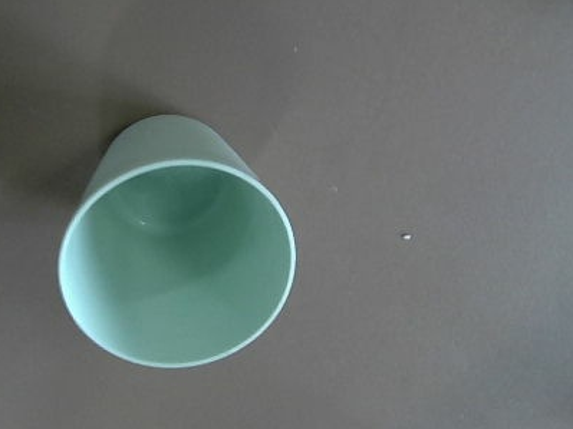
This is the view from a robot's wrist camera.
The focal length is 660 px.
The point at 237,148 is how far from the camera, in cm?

28.6

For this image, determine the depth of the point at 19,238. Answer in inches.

11.2

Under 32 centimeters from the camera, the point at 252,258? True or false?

True

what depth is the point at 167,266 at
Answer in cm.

27.4

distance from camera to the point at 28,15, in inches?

9.7

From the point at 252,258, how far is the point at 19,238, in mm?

109

